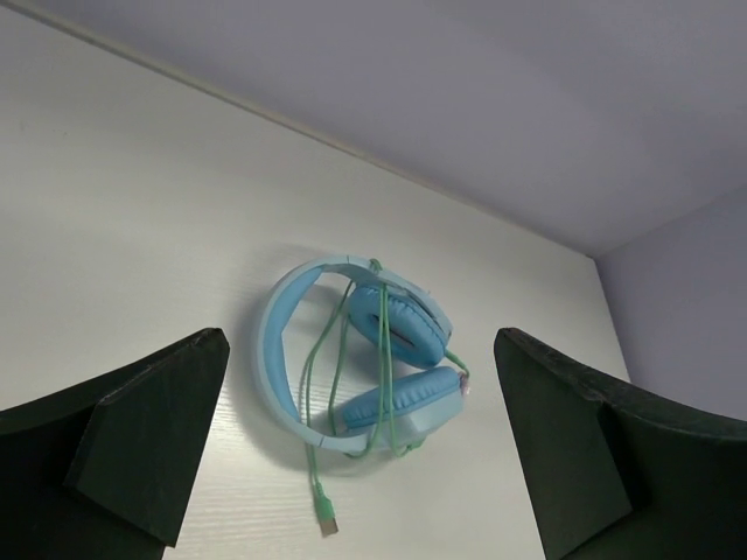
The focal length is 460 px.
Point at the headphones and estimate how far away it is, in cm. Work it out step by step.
Pixel: (426, 397)
Edge pixels: (346, 256), (371, 448)
Size in pixels = √((371 − 346)² + (448 − 256)²) = 194 px
Physical size ≈ 17.7 cm
Depth = focal length × physical size / size in pixels = 460 × 17.7 / 194 = 42.0 cm
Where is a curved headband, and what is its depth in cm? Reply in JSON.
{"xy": [294, 285], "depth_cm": 41.6}
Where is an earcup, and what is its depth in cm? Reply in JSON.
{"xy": [418, 341], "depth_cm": 44.7}
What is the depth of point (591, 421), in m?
0.085
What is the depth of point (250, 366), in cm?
41.9
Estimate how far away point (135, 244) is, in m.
0.406
